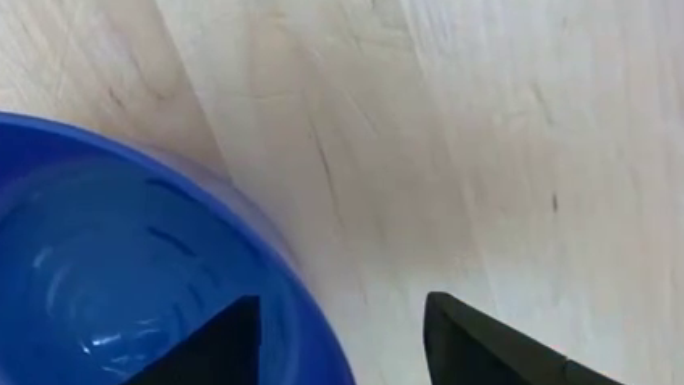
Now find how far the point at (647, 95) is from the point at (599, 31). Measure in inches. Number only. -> 0.7
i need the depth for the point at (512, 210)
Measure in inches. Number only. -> 4.7
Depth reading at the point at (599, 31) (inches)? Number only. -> 4.3
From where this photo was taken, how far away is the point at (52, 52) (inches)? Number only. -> 4.4
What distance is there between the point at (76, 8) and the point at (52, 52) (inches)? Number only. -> 0.5
